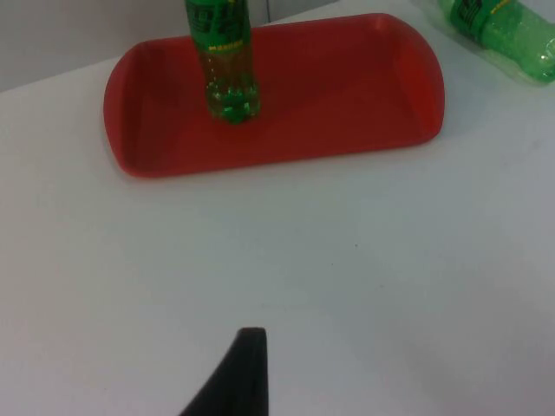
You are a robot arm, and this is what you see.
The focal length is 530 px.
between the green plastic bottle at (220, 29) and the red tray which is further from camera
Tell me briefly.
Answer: The red tray.
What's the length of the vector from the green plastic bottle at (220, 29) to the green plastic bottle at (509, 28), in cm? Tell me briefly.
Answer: Roughly 34.5 cm.
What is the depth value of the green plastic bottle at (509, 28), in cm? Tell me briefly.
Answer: Somewhere near 62.7 cm.
